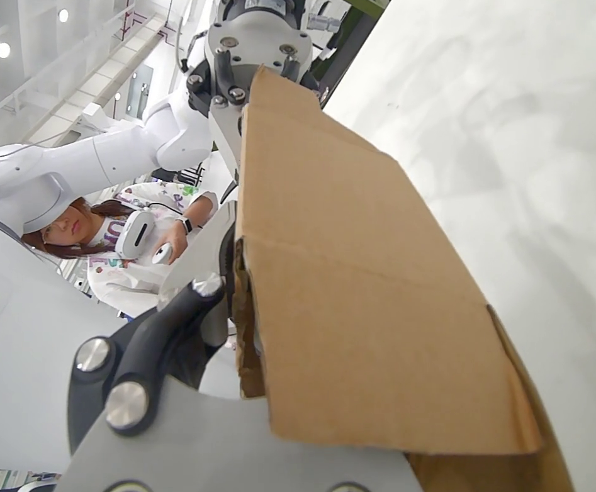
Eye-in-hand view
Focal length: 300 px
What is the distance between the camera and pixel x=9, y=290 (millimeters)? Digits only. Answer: 306
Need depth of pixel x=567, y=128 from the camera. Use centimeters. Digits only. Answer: 20.7
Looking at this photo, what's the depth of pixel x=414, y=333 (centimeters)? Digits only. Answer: 8.0
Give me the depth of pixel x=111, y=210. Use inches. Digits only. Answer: 35.6
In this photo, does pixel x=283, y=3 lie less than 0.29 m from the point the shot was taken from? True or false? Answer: True.
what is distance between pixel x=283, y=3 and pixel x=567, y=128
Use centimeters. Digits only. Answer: 21.8
